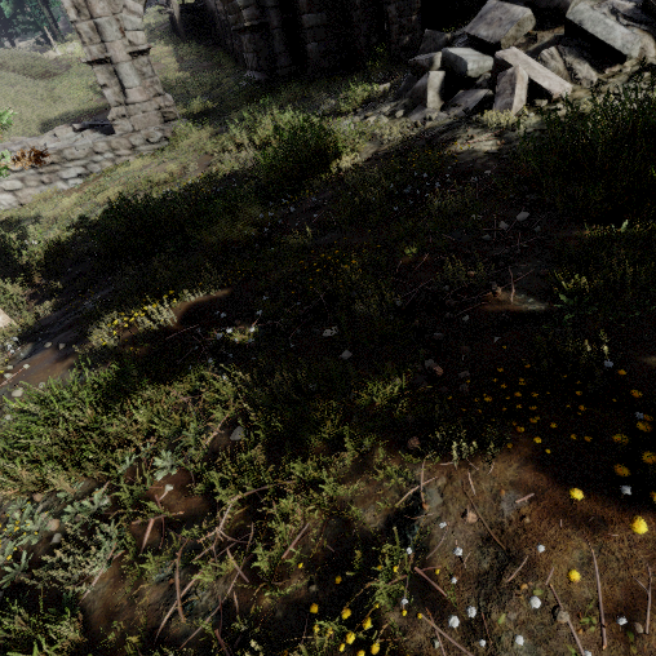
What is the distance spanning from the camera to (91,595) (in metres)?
2.33

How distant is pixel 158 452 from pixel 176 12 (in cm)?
3464

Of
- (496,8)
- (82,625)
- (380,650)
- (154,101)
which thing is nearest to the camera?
(380,650)

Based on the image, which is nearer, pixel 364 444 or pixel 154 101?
pixel 364 444

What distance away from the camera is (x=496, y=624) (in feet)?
5.06

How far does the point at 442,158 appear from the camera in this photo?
16.4 ft

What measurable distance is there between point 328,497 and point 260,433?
2.27ft

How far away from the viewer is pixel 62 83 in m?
24.7

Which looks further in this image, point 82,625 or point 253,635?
point 82,625

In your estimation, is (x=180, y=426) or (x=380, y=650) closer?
(x=380, y=650)

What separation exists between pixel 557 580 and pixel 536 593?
0.32 feet

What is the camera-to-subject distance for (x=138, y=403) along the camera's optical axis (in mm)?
3196

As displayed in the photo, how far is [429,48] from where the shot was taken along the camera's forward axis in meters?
8.79

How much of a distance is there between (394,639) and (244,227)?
4.61m

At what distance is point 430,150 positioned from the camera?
5371 millimetres

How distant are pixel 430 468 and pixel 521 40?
753 centimetres

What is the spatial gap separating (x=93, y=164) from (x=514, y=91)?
1456 centimetres

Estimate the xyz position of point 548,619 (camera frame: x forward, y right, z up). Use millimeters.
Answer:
(1495, 825, -1087)

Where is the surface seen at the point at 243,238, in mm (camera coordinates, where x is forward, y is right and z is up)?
(5256, -1049, 1125)

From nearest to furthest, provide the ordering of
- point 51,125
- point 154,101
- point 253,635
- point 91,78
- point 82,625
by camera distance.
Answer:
1. point 253,635
2. point 82,625
3. point 154,101
4. point 51,125
5. point 91,78

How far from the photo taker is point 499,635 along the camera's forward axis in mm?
1517

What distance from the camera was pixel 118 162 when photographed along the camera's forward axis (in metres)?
14.9

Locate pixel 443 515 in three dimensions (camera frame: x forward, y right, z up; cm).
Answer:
(190, 55, -88)
